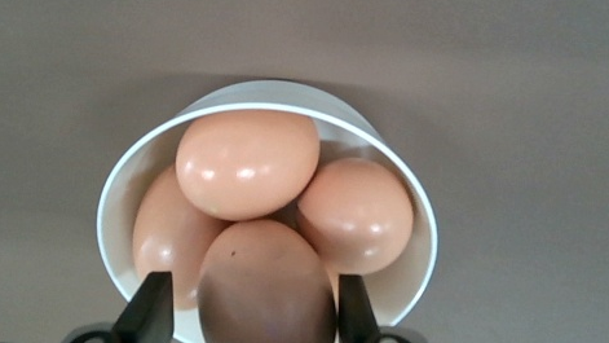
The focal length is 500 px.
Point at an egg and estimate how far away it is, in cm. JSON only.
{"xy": [267, 302], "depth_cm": 14.0}
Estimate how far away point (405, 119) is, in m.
0.201
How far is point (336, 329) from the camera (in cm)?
15.2
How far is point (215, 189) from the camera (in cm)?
16.5
